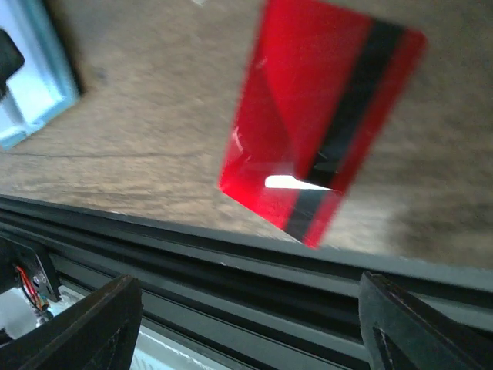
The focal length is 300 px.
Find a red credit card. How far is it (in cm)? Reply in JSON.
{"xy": [331, 67], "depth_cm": 9.9}
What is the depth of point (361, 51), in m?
0.092
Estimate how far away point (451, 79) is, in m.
0.083
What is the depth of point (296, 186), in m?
0.122
